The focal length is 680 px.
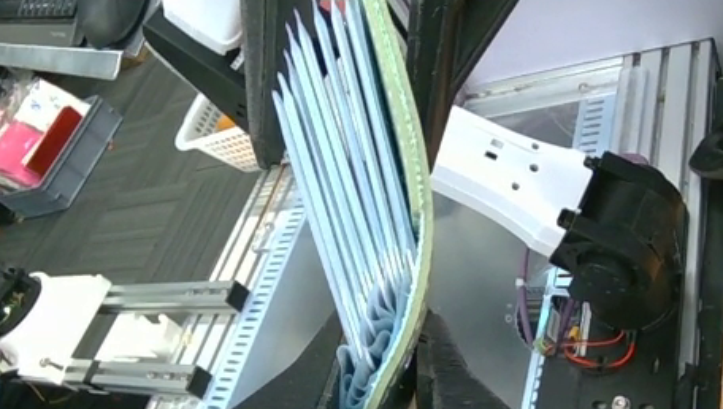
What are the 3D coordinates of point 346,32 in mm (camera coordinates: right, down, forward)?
(-2, -30, 123)

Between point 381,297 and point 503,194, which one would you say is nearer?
point 381,297

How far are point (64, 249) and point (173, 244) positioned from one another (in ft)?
2.558

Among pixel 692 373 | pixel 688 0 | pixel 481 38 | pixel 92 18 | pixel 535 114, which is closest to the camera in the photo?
pixel 481 38

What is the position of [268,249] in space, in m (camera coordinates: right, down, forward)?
(-0.112, 0.057, 0.857)

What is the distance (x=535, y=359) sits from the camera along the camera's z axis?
55.6 cm

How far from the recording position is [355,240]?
4.60 inches

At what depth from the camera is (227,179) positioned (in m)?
2.701

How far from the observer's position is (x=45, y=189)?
3304 millimetres

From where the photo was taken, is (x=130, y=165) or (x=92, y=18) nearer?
(x=92, y=18)

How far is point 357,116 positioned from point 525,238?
36.3 cm

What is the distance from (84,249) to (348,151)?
3.110 metres

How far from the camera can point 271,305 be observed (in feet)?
2.580

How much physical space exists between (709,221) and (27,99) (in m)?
3.462

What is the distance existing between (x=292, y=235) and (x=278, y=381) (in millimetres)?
750

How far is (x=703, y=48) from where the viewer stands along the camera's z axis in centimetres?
66.9

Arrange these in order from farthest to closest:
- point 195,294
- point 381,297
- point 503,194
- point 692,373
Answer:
point 195,294
point 692,373
point 503,194
point 381,297

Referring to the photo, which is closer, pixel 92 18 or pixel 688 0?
pixel 92 18

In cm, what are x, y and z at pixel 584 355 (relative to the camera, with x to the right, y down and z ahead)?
(17.8, 12.0, 52.4)

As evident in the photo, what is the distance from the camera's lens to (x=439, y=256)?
692 mm

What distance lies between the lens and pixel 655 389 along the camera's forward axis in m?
0.477

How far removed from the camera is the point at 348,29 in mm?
122

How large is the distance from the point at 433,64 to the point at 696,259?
463 millimetres
